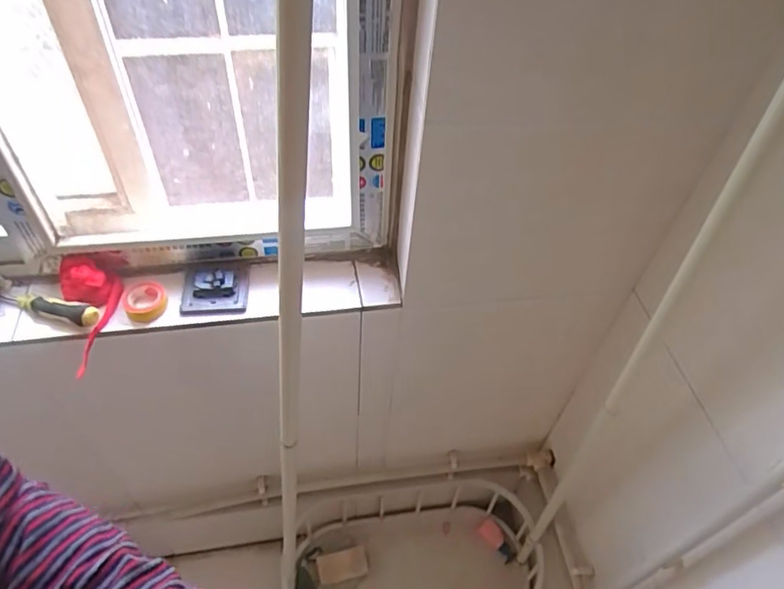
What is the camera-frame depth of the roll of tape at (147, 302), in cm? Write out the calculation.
Edge pixels: (122, 302), (167, 302)
Physical size across the line of sight ≈ 6.1 cm
Size in pixels = 167 − 122 = 45 px
Focal length ≈ 560 px
Distance from the camera = focal length × physical size / size in pixels = 560 × 6.1 / 45 = 75.9 cm
